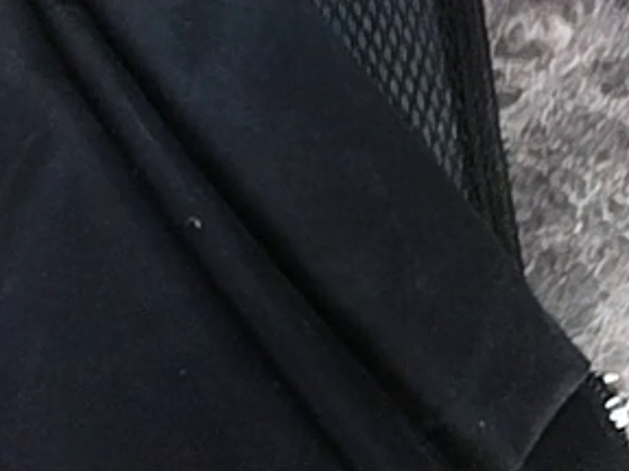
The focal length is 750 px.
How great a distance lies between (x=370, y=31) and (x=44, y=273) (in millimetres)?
113

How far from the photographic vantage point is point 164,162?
0.485 ft

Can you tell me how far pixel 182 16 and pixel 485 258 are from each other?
79 mm

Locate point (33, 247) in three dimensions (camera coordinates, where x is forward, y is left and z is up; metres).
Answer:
(0.166, 0.065, -0.003)

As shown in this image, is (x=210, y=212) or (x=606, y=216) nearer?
(x=210, y=212)

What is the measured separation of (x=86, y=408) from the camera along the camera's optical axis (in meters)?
0.16

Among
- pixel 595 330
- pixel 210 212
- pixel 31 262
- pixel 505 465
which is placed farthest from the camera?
pixel 595 330

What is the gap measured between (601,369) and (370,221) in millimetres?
113

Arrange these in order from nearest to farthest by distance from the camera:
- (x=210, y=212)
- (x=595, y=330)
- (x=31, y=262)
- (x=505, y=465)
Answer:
(x=505, y=465), (x=210, y=212), (x=31, y=262), (x=595, y=330)

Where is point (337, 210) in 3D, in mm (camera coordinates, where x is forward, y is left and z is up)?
(139, -4, 5)

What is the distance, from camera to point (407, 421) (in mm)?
131

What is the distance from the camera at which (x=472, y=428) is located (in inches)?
4.96

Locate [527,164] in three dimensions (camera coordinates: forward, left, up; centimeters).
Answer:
(21.6, -6.3, 2.1)

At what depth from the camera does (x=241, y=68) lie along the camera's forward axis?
0.15m

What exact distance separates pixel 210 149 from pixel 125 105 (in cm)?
2.3

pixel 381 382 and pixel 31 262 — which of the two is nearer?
pixel 381 382

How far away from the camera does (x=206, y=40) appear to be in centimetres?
14.9

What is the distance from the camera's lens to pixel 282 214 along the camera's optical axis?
0.14 meters

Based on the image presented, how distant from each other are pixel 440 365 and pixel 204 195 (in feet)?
0.18

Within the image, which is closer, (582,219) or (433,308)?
(433,308)

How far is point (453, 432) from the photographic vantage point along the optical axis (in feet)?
0.41

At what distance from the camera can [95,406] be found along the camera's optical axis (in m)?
0.16
